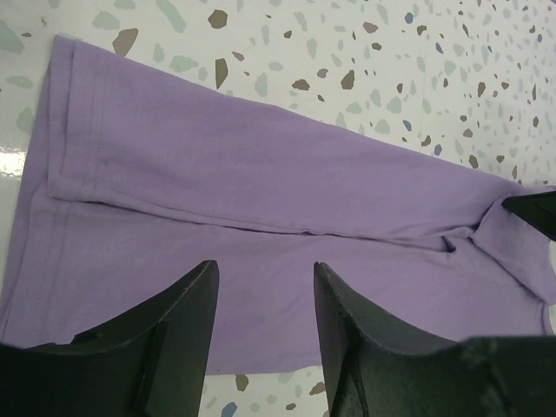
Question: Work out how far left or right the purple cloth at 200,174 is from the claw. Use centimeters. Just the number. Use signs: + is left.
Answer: +5.8

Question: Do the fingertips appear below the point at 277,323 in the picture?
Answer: no

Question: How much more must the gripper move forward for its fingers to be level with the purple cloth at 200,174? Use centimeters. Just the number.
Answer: 12.4

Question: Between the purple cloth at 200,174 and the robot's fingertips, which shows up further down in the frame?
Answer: the robot's fingertips

